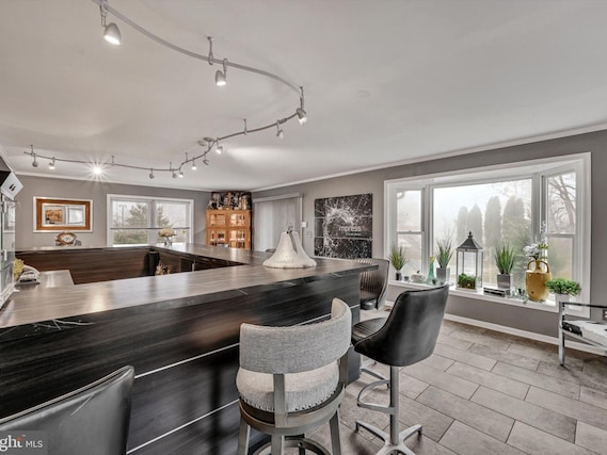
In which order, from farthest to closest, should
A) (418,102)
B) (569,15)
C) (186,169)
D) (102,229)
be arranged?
(102,229)
(186,169)
(418,102)
(569,15)

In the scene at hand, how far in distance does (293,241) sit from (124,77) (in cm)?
164

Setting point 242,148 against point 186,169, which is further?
point 186,169

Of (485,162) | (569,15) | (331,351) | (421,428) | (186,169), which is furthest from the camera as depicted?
(186,169)

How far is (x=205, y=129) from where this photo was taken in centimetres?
317

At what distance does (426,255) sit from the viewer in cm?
466

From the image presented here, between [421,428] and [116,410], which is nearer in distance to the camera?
[116,410]

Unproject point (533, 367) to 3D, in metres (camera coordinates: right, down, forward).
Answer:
(2.22, 1.34, 2.76)

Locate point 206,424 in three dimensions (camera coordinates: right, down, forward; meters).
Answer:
(-0.49, 1.01, 1.53)

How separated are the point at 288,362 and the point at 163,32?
1.77m

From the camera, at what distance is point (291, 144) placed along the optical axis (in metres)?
3.73

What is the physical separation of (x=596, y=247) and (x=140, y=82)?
4.45m

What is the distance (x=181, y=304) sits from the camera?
1.26 m

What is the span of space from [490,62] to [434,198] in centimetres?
302

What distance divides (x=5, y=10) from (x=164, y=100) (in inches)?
41.5

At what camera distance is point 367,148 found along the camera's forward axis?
391 cm

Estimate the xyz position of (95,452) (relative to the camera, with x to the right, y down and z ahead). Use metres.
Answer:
(-0.46, 0.50, 0.68)

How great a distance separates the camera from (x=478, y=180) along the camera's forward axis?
13.7ft

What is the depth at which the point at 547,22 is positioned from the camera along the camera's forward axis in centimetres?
148

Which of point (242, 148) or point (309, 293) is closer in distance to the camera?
point (309, 293)

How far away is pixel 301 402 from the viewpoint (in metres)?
1.19

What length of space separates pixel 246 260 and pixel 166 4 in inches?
70.1

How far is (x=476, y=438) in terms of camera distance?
1.86 metres
